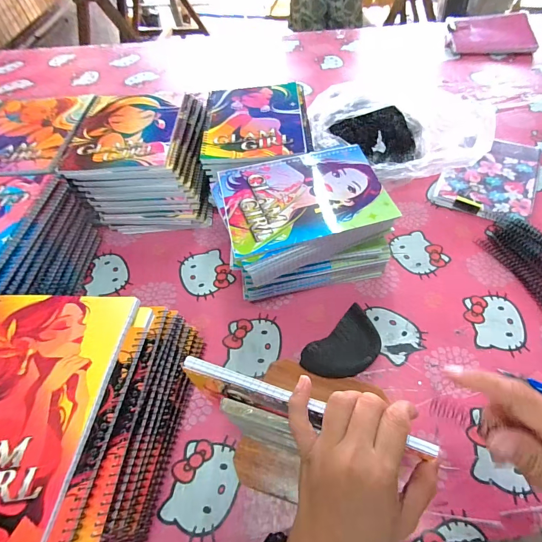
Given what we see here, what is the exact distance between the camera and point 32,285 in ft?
1.48

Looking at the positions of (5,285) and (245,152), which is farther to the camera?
(245,152)

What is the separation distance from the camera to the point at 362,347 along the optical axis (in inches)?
15.84

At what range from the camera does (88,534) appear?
0.27 metres

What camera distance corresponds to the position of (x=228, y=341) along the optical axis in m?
0.45

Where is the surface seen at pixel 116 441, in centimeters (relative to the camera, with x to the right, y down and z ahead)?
(-12.7, 14.3, 30.6)

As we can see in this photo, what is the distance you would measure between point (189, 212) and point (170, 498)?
37.5 centimetres

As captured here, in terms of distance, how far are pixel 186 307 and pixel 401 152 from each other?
18.24 inches

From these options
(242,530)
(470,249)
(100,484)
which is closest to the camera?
(100,484)

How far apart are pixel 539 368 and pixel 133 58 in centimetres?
119.3

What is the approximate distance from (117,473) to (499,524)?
0.35 metres

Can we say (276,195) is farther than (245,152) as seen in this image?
No

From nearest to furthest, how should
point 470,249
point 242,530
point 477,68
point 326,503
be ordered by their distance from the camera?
1. point 326,503
2. point 242,530
3. point 470,249
4. point 477,68

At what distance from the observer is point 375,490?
203 mm

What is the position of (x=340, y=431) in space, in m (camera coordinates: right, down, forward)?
(0.049, 0.108, 0.224)

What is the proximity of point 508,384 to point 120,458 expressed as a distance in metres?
0.30

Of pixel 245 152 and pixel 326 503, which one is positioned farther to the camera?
pixel 245 152

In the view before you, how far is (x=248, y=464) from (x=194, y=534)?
74mm

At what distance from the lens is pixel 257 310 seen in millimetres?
470

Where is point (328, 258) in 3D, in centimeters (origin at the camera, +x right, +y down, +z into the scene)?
(7.8, -1.7, 43.1)

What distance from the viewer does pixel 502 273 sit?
0.44m

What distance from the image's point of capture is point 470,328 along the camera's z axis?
0.41 m

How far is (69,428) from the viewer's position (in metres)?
0.30
